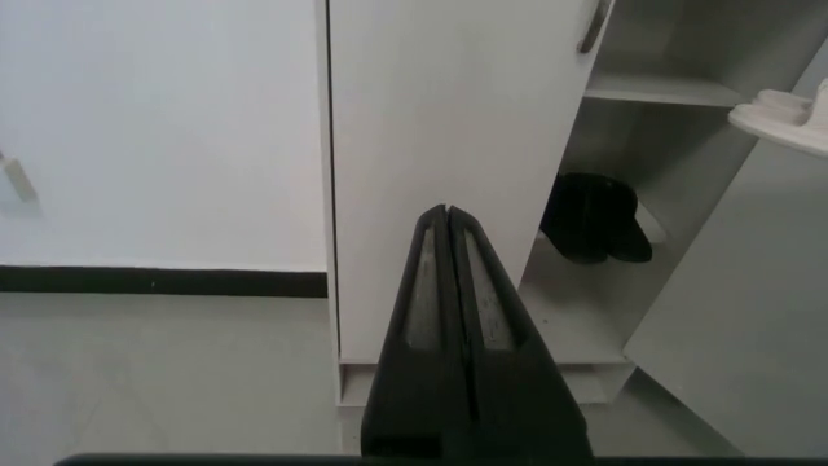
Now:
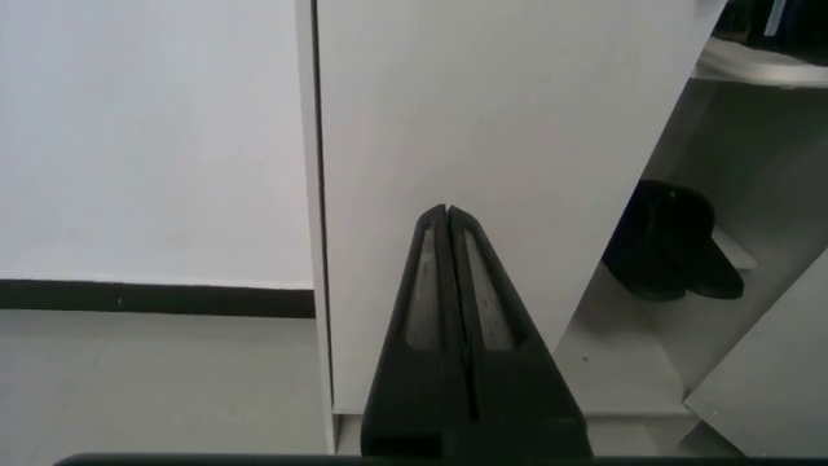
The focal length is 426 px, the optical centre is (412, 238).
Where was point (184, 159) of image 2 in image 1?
[215, 163]
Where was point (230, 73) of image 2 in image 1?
[256, 94]
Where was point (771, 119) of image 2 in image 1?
[677, 126]
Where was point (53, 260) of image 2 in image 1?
[100, 250]
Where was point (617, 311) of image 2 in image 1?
[574, 282]
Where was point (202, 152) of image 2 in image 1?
[230, 157]
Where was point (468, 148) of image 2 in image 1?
[441, 154]
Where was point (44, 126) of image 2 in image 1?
[102, 138]
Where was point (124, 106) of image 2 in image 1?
[168, 121]
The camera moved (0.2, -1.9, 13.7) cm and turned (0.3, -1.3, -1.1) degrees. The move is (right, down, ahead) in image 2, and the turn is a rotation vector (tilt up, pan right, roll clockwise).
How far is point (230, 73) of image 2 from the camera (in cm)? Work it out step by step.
Match in image 1: (256, 94)
Lens distortion: small
With the camera's turn undone = (256, 94) rotated by (-0.3, 1.3, 1.1) degrees = (270, 95)
Disparity in x = 270 − 230 = 40 px
Pixels from centre = 270 − 412 = -142 px
Depth = (focal length × move right − pixels from centre × move ahead) ÷ disparity = (426 × 0.2 − (-142) × 13.7) ÷ 40 = (85.2 − (-1945.4)) ÷ 40 = 2030.6 ÷ 40 = 50.8 cm
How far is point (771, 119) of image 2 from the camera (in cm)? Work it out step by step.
Match in image 1: (677, 126)
Lens distortion: small
With the camera's turn undone = (677, 126) rotated by (-0.3, 1.3, 1.1) degrees = (692, 132)
Disparity in x = 692 − 771 = -79 px
Pixels from centre = 692 − 412 = 280 px
Depth = (focal length × move right − pixels from centre × move ahead) ÷ disparity = (426 × 0.2 − 280 × 13.7) ÷ (-79) = (85.2 − 3836) ÷ (-79) = -3750.8 ÷ (-79) = 47.5 cm
